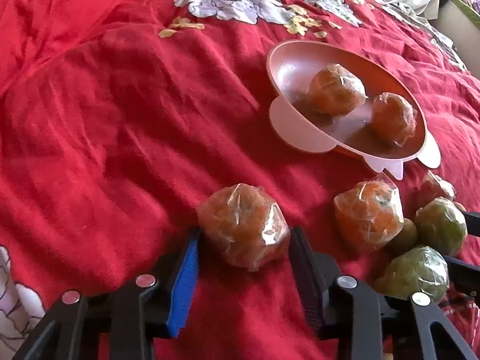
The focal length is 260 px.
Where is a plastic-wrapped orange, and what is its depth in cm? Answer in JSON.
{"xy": [241, 218], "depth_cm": 10.5}
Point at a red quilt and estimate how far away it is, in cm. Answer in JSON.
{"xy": [88, 155], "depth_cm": 13.5}
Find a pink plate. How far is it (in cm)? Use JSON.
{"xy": [285, 115], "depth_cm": 15.3}
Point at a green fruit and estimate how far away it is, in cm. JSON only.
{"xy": [439, 224], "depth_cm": 12.7}
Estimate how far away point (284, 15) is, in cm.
26.8
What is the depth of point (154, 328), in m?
0.06
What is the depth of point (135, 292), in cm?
6.9
